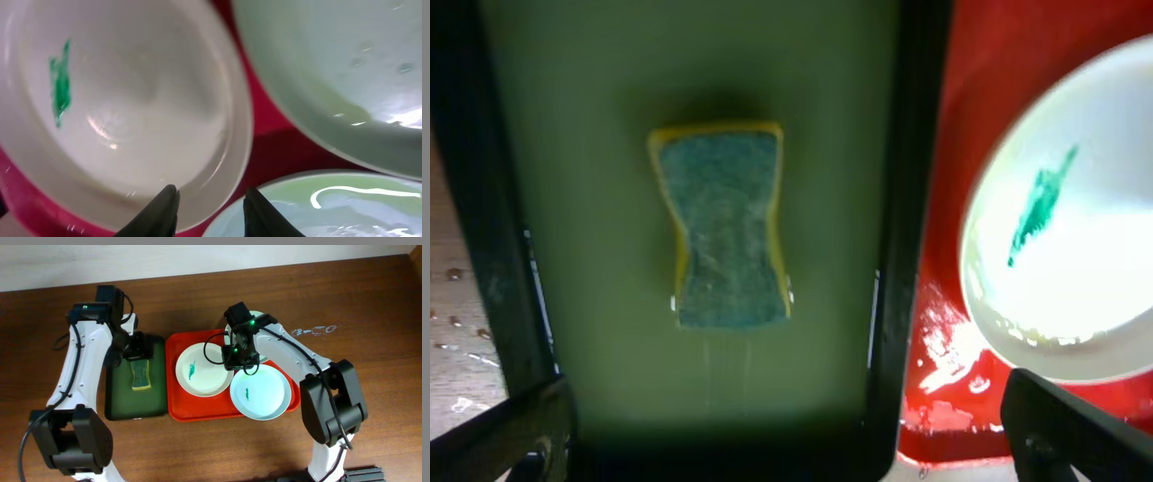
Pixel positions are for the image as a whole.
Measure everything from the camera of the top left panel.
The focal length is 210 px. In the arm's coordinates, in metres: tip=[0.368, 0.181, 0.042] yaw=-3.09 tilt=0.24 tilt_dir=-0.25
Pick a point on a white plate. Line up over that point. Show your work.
White plate: pixel (132, 112)
Spot straight below the gripper: (225, 148)
Offset right in the image ≈ -0.067 m
Offset up in the image ≈ 0.016 m
Image right, in the arm's axes = (cos(yaw), sin(yaw)) = (cos(-3.09), sin(-3.09)) = (-0.999, -0.052)
Image up, in the arm's axes = (-sin(yaw), cos(yaw)) = (0.052, -0.999)
Move = offset right × image right + offset up × image up = -0.067 × (-0.999, -0.052) + 0.016 × (0.052, -0.999) = (0.068, -0.013) m
New position = tip + move = (0.368, 0.181) + (0.068, -0.013) = (0.436, 0.168) m
Length of the move = √(0.068² + (-0.013)²) = 0.069 m
Lined up before the move (within 0.02 m)? 0.069 ≥ 0.02, so no
